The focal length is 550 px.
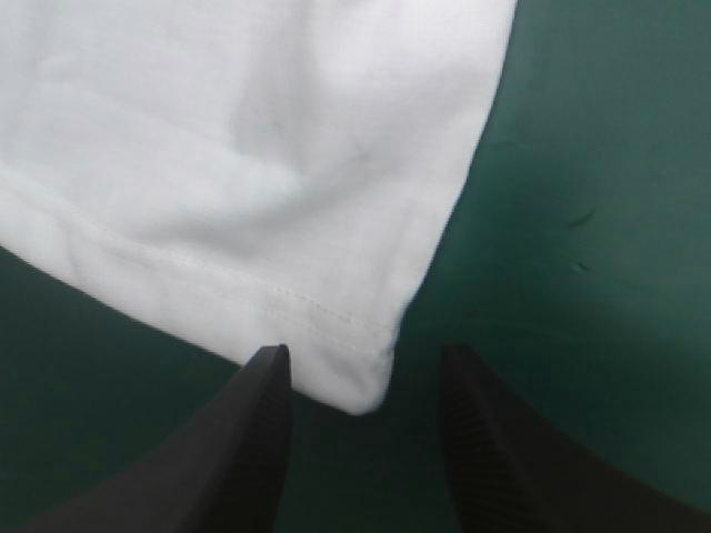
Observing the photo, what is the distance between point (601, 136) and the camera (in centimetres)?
12.0

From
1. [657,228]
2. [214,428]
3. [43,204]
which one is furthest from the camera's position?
[43,204]

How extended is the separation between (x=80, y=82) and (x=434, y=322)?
0.377 feet

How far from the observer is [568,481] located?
2.74 inches

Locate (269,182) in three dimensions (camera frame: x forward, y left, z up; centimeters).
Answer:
(13.6, 2.1, 1.4)

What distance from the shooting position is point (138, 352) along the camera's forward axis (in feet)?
0.50

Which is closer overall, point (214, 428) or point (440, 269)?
point (214, 428)

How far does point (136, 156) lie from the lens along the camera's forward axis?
148 mm

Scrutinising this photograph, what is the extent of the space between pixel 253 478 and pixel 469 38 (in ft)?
0.32

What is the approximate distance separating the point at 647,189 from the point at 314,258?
0.250 feet

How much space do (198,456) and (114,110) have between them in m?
0.11

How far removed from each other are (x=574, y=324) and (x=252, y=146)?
8.8 centimetres

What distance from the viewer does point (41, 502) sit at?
0.551 ft

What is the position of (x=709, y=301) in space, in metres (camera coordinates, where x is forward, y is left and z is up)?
(0.117, -0.075, -0.013)

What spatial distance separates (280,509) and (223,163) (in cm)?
9.3

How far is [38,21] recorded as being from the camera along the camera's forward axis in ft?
0.51

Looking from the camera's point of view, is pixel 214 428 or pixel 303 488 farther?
pixel 303 488

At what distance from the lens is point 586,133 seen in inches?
4.76

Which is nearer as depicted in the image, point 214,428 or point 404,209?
point 214,428

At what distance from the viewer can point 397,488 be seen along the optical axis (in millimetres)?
138

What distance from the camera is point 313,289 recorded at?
0.446 ft

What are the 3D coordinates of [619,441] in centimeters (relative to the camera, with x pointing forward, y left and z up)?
(12.4, -5.9, -4.5)

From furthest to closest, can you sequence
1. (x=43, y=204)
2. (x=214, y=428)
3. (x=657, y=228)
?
(x=43, y=204)
(x=657, y=228)
(x=214, y=428)
